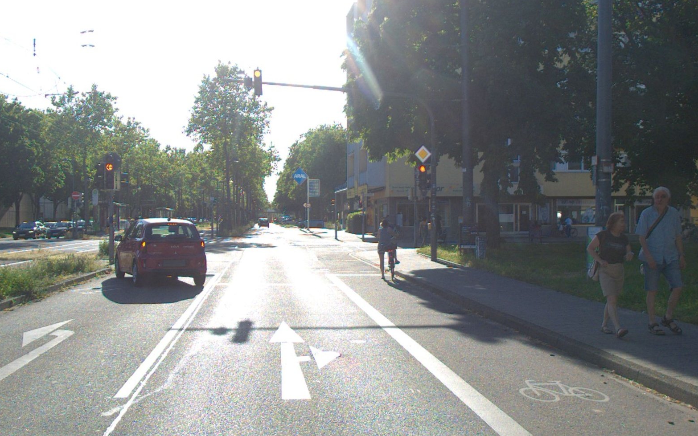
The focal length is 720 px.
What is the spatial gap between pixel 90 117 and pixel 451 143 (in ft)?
121

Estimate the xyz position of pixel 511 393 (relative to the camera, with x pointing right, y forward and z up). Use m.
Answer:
(1.50, 6.66, -1.54)

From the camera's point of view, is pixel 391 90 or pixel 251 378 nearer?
pixel 251 378

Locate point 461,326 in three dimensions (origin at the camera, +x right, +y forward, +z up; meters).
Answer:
(1.68, 10.85, -1.55)

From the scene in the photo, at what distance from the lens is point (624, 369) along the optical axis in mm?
7623

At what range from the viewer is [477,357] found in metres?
8.34

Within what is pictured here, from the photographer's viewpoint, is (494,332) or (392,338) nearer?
(392,338)

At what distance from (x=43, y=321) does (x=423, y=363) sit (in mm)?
5988

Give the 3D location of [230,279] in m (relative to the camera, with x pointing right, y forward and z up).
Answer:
(-2.99, 18.04, -1.48)

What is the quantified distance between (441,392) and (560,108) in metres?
19.3

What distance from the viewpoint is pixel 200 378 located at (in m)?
6.98

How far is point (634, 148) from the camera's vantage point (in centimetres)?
2983

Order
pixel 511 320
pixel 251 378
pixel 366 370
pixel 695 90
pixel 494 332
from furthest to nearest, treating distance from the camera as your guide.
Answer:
pixel 695 90 > pixel 511 320 > pixel 494 332 > pixel 366 370 > pixel 251 378

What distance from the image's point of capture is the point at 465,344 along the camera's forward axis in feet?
30.4

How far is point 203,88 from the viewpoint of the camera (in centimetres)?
6203

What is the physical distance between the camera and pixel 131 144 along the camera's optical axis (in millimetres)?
74944

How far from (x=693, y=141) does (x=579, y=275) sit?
12588 millimetres

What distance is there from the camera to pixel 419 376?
24.0 feet

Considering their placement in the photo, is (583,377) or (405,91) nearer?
(583,377)

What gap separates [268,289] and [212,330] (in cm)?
590

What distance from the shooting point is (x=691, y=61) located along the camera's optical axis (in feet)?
89.4

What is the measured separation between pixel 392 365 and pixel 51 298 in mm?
8120

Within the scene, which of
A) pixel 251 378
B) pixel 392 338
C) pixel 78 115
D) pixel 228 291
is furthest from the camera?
pixel 78 115
